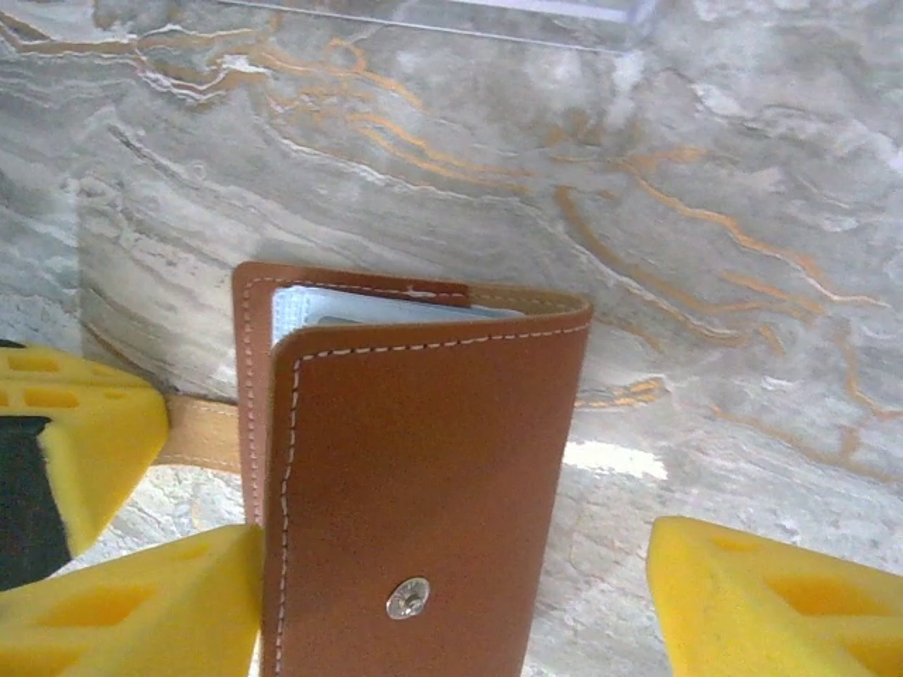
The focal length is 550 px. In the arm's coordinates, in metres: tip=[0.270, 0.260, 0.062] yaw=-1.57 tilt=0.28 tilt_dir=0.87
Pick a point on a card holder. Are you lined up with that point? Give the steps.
Card holder: pixel (423, 452)
Where the gripper would land: (467, 525)
Gap right in the image ~ -0.006 m
Gap up in the image ~ 0.018 m
Image right, in the arm's axes = (cos(yaw), sin(yaw)) = (cos(-1.57), sin(-1.57)) = (0.001, -1.000)
Image up, in the arm's axes = (-sin(yaw), cos(yaw)) = (1.000, 0.001)
Move = gap right * image right + gap up * image up = -0.006 * (0.001, -1.000) + 0.018 * (1.000, 0.001) = (0.018, 0.006) m
New position = tip + move = (0.270, 0.260) + (0.018, 0.006) = (0.288, 0.266) m
Length of the move = sqrt(0.018**2 + 0.006**2) = 0.019 m
Lined up (within 0.02 m)? 0.019 < 0.02, so yes
